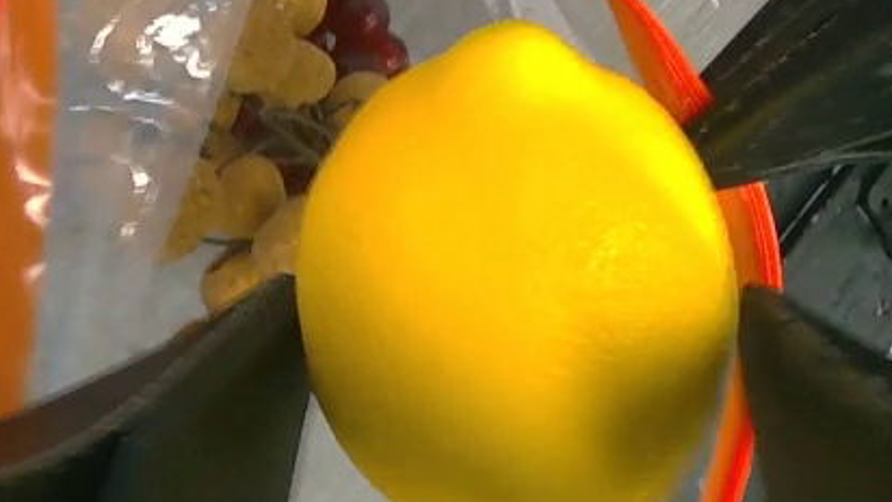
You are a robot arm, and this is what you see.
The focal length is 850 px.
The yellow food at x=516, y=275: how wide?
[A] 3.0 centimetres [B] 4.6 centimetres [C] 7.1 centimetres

C

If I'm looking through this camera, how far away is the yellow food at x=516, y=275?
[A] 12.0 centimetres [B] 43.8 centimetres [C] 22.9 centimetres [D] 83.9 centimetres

A

